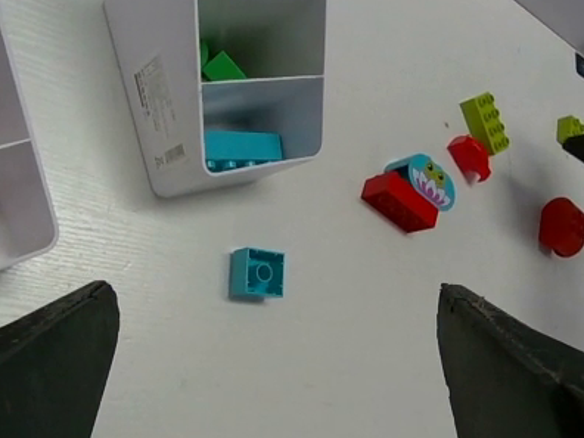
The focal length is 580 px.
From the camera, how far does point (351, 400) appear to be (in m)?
0.454

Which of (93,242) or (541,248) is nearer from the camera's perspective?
(93,242)

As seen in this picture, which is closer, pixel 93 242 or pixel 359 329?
pixel 93 242

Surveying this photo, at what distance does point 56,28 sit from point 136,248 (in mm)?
147

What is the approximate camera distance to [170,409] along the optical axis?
365 mm

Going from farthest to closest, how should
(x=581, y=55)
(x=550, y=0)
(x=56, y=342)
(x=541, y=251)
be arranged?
1. (x=581, y=55)
2. (x=550, y=0)
3. (x=541, y=251)
4. (x=56, y=342)

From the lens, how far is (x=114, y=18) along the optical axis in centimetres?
37.8

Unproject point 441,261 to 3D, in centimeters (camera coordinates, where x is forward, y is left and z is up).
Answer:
(55.0, -14.3, -4.1)

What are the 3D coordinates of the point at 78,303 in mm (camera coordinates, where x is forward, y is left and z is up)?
(125, 46, -18)

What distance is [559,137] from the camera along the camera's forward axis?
2.376 feet

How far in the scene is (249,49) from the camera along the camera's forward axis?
414mm

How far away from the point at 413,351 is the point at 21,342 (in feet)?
1.455

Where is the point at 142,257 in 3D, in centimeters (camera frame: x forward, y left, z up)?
(37.3, 9.6, -2.5)

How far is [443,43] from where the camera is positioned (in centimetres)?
61.3

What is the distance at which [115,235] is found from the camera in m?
0.365

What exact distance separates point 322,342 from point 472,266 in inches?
8.25

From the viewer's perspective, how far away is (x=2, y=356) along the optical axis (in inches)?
3.68

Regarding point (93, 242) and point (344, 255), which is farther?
point (344, 255)

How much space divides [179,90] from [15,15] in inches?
4.66

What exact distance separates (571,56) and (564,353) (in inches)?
32.00

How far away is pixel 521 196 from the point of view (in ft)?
2.143

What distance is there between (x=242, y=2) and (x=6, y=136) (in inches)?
6.12

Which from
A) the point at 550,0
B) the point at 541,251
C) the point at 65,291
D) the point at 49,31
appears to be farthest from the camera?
the point at 550,0
